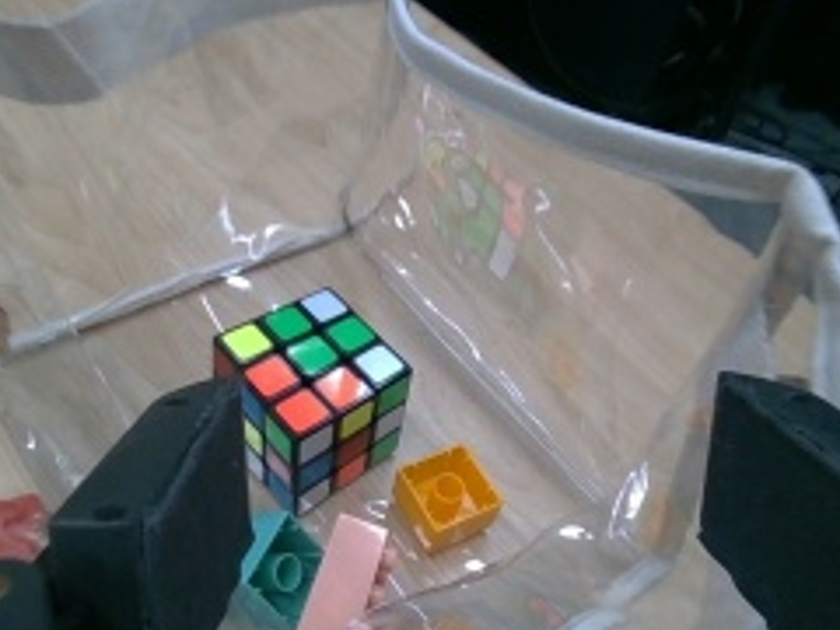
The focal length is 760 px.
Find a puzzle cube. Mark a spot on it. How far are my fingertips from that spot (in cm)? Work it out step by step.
Where the fingertips would meet: at (471, 429), depth ~ 11.2 cm
Puzzle cube: at (327, 379), depth ~ 27.8 cm
Ahead = object depth - fingertip depth = 27.8 - 11.2 = 16.6 cm
Right of the fingertips ~ -3.9 cm
Down from the fingertips ~ -0.6 cm
Straight-line distance = sqrt(ahead**2 + right**2 + down**2) = sqrt(16.6**2 + (-3.9)**2 + (-0.6)**2) = 17.1 cm
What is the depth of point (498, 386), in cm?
36.6
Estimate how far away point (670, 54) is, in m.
1.599
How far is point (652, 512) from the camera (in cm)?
33.2
